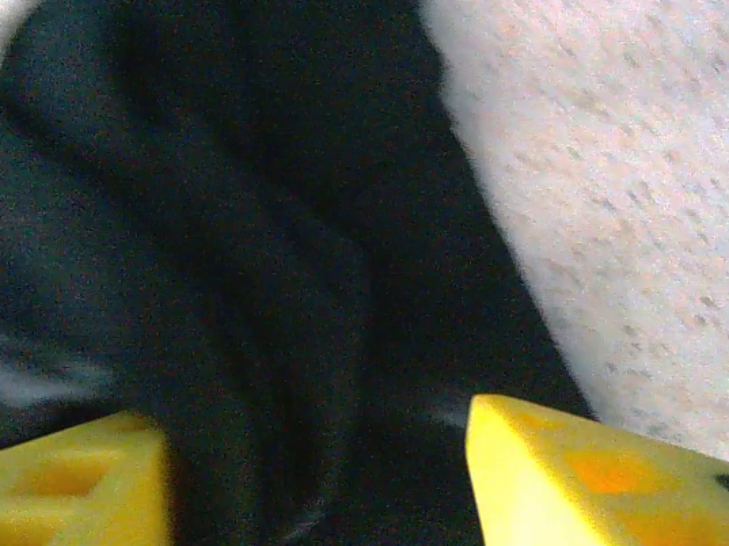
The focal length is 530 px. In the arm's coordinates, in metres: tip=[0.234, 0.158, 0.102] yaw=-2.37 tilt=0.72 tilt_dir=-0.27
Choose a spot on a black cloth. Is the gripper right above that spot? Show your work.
Black cloth: pixel (205, 182)
Where the gripper would land: (422, 377)
Error right in the picture ≈ -0.030 m
Error up in the picture ≈ 0.047 m
Picture right, in the arm's axes = (cos(yaw), sin(yaw)) = (cos(-2.37), sin(-2.37)) = (-0.717, -0.697)
Picture up, in the arm's axes = (-sin(yaw), cos(yaw)) = (0.697, -0.717)
Move = error right * picture right + error up * picture up = -0.030 * (-0.717, -0.697) + 0.047 * (0.697, -0.717) = (0.054, -0.013) m
Target = tip + move = (0.234, 0.158) + (0.054, -0.013) = (0.288, 0.145) m
Distance to move = sqrt(0.054^2 + (-0.013)^2) = 0.056 m
Lined up (within 0.02 m)? 0.056 >= 0.02, so no
